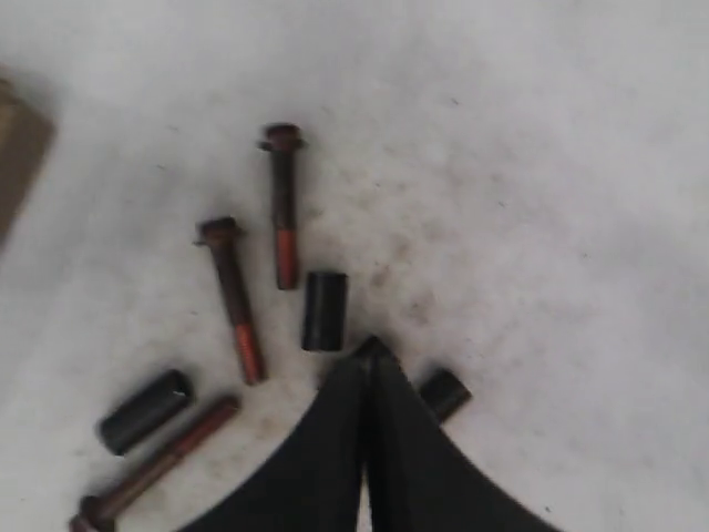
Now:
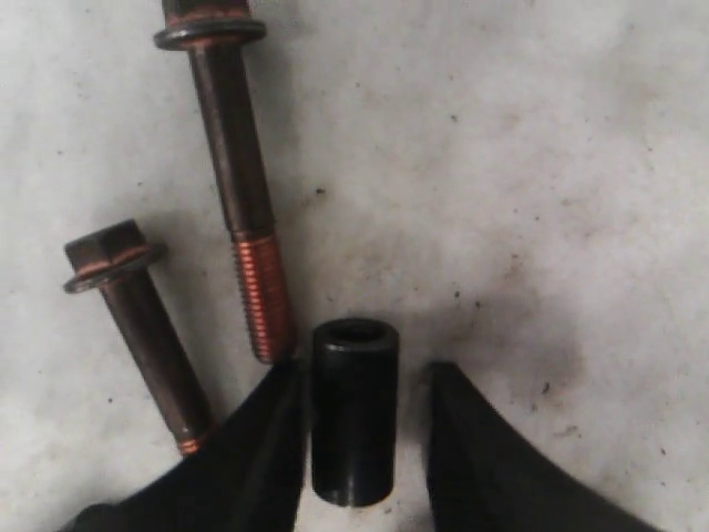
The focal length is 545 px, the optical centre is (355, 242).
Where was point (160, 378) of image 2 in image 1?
[227, 291]
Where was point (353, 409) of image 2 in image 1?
[325, 304]
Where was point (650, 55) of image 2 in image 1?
[454, 164]
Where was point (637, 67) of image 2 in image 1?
[449, 168]
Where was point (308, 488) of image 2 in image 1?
[292, 364]
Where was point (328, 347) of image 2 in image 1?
[314, 275]
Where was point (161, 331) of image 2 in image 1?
[231, 267]
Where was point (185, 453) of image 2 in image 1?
[234, 333]
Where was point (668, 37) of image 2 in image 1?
[460, 157]
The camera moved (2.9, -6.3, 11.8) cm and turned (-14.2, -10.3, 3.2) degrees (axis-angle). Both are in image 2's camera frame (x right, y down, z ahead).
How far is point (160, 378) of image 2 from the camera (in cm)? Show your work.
Match in image 1: (227, 291)
Lens distortion: small
Without the rotation = (227, 291) rotated by (14.2, 10.3, -3.2) degrees = (326, 160)
Parallax in y = 160 - 378 = -218 px
Pixels from centre = 160 - 242 = -82 px
Depth = (focal length * move down - pixels from centre * move ahead) / parallax = (545 * (-6.3) - (-82) * 11.8) / (-218) = (-3433.5 - (-967.6)) / (-218) = -2465.9 / (-218) = 11.3 cm
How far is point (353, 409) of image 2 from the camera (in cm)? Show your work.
Match in image 1: (325, 304)
Lens distortion: small
Without the rotation = (325, 304) rotated by (14.2, 10.3, -3.2) degrees = (424, 167)
Parallax in y = 167 - 409 = -242 px
Pixels from centre = 167 - 242 = -75 px
Depth = (focal length * move down - pixels from centre * move ahead) / parallax = (545 * (-6.3) - (-75) * 11.8) / (-242) = (-3433.5 - (-885)) / (-242) = -2548.5 / (-242) = 10.5 cm
